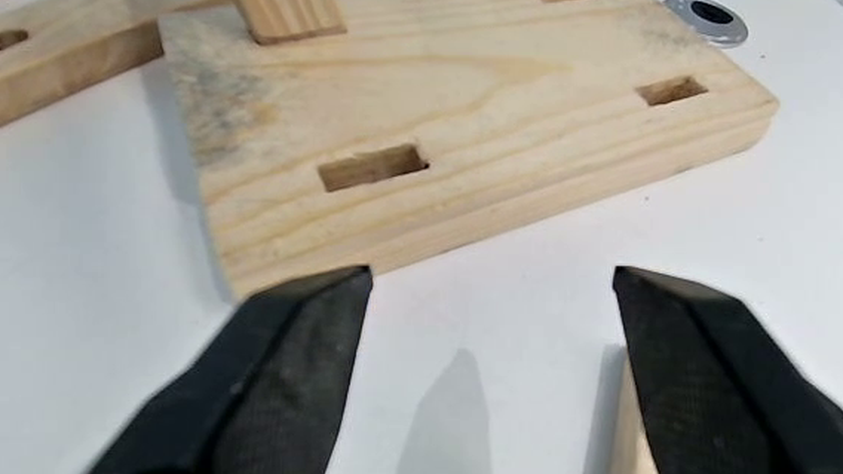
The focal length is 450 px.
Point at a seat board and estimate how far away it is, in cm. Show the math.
Position in the image: (472, 95)
Edge pixels: (194, 158), (737, 64)
Span in pixels = √((737 − 194)² + (158 − 64)²) = 551 px
Actual span ≈ 23.6 cm
Distance from the camera = focal length × actual span ÷ span in pixels = 450 × 23.6 ÷ 551 = 19.3 cm
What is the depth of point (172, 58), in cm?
17.0
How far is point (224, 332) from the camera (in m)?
0.066
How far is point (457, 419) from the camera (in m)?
0.132
